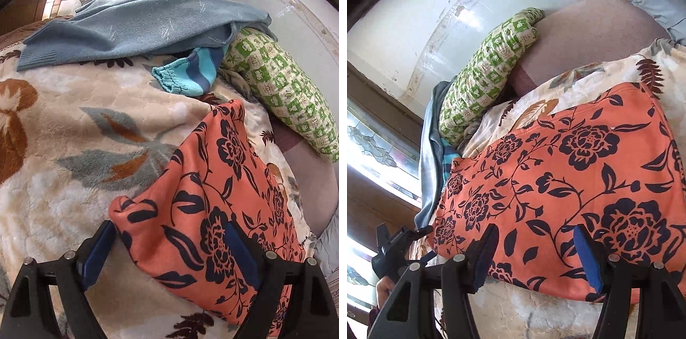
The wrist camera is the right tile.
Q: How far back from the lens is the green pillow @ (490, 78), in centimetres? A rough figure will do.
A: About 42 cm from the camera.
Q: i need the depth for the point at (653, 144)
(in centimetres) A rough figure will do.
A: It's roughly 11 cm from the lens.
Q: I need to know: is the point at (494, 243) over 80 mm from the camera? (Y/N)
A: Y
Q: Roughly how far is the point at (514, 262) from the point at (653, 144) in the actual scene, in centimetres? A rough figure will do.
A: Roughly 19 cm in a straight line.
